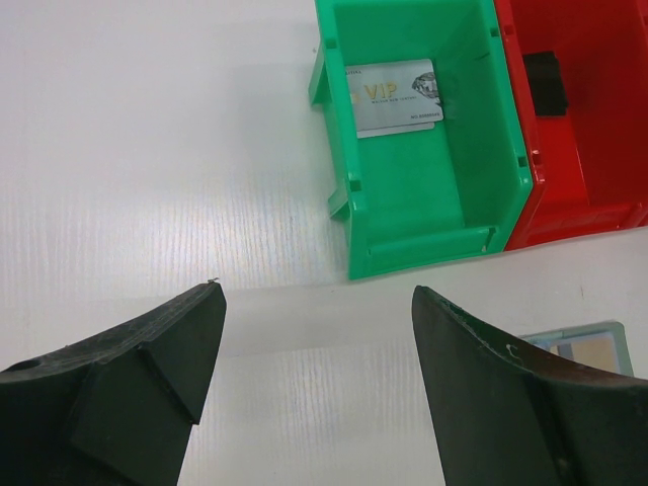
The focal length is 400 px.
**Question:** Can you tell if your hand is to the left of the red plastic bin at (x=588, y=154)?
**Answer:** yes

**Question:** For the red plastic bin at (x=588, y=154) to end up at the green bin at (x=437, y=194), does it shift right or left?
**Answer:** left

